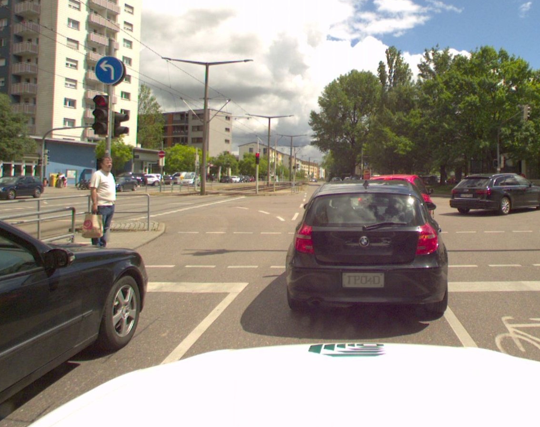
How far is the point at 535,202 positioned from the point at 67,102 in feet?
216

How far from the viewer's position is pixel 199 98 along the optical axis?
34153mm

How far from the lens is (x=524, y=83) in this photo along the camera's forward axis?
36.5 meters

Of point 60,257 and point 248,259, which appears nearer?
point 60,257

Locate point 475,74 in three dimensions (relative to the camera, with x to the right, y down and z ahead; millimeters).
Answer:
(18126, -11941, 37345)

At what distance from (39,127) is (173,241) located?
64.1 metres

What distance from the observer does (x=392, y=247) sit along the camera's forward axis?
4321mm

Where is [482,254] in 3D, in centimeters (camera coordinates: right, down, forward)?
(383, 73, 790)

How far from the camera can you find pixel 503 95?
31699 mm

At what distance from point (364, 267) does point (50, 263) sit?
8.34 feet

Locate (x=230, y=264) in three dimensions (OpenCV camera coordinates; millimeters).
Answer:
(-592, 809, 7932)

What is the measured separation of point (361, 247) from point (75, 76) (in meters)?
72.1

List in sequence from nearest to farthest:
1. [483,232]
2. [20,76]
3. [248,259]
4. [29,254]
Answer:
[29,254] < [248,259] < [483,232] < [20,76]

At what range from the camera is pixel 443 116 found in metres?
37.2

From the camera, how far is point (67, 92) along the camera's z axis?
6747 cm

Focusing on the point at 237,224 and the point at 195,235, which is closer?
the point at 195,235

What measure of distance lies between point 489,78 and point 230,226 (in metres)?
34.5

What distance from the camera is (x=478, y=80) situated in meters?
38.9

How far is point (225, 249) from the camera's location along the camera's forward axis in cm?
946

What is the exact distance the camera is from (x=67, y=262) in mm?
3576

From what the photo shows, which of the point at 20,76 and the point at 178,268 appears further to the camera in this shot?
the point at 20,76

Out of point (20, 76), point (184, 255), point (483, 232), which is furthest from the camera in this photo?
point (20, 76)

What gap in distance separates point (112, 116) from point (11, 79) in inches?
521
